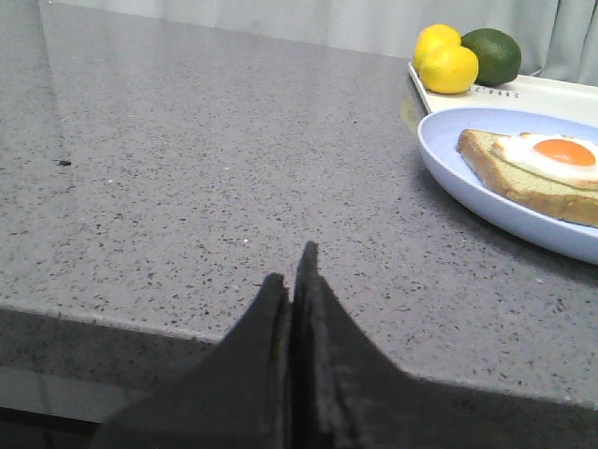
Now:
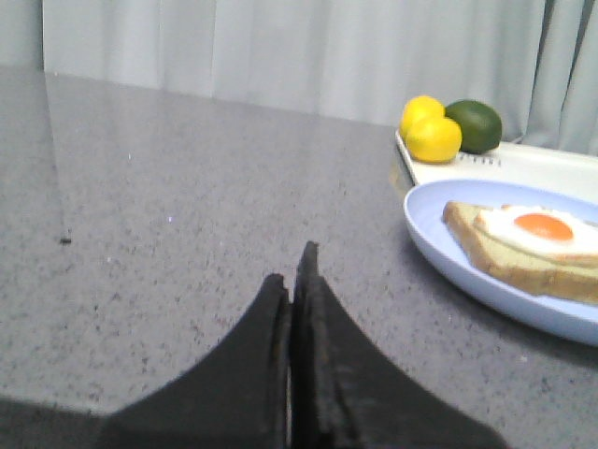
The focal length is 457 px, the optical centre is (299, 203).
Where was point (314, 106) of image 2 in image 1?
[322, 37]
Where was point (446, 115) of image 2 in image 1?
[462, 44]
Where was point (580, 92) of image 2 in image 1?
out of view
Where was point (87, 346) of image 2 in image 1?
[90, 261]
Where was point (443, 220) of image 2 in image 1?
[458, 148]
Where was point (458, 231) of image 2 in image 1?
[474, 158]
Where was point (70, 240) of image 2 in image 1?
[70, 163]
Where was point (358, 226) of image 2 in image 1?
[368, 154]
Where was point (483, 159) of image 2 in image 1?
[500, 91]
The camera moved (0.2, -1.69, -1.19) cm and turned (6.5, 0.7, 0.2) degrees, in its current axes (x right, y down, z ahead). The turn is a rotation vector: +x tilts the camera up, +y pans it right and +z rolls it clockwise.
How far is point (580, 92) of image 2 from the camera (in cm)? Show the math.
In image 1: out of view, so can't triangulate
Depth by eye: about 72.3 cm
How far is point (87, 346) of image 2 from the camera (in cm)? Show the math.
In image 1: (90, 261)
Lens distortion: small
Without the rotation = (90, 261) rotated by (-6.5, -0.7, -0.2) degrees = (79, 316)
Parallax in y = 316 - 346 = -30 px
Pixels from centre = 316 - 203 = 113 px
Depth = (focal length * move down - pixels from centre * move ahead) / parallax = (457 * (-1.69) - 113 * (-1.19)) / (-30) = (-772.33 - (-134.47)) / (-30) = -637.86 / (-30) = 21.3 cm
